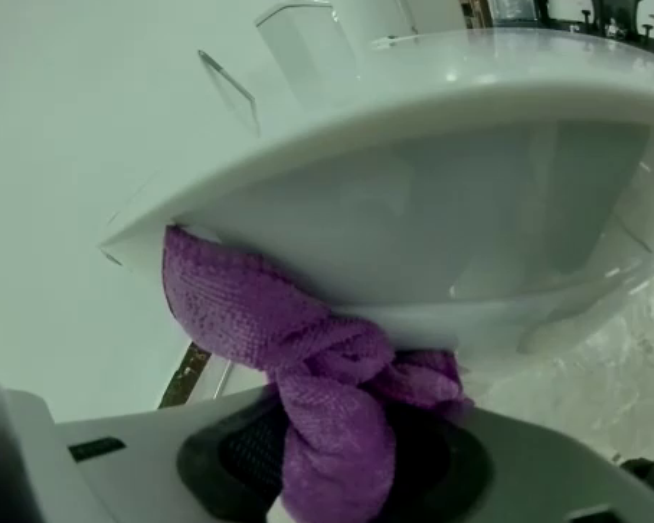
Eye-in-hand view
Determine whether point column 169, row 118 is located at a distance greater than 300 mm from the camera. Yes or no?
Yes
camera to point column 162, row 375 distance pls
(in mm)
Around 573 mm.
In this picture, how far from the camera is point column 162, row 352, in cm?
It's about 58 cm away.
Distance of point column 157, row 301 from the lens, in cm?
The depth is 58 cm.
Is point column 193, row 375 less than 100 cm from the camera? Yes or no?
Yes
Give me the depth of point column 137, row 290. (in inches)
About 21 in.
